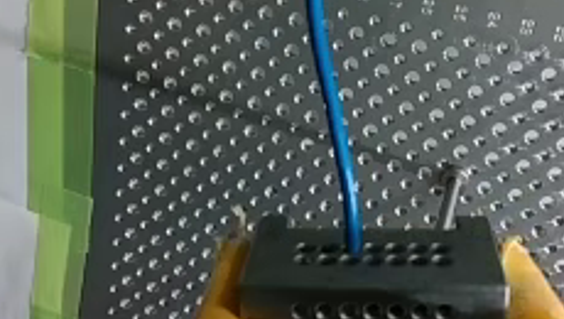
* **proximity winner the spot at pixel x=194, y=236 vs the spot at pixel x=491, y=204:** The spot at pixel x=491, y=204
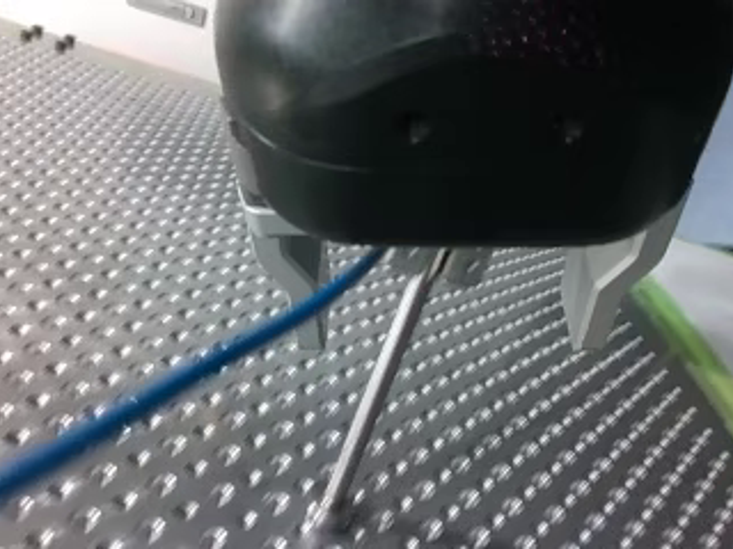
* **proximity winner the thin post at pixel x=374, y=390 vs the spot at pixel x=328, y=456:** The thin post at pixel x=374, y=390
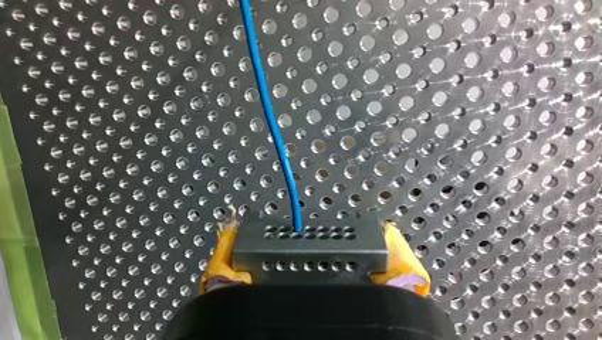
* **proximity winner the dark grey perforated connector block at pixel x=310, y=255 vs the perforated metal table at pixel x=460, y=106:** The dark grey perforated connector block
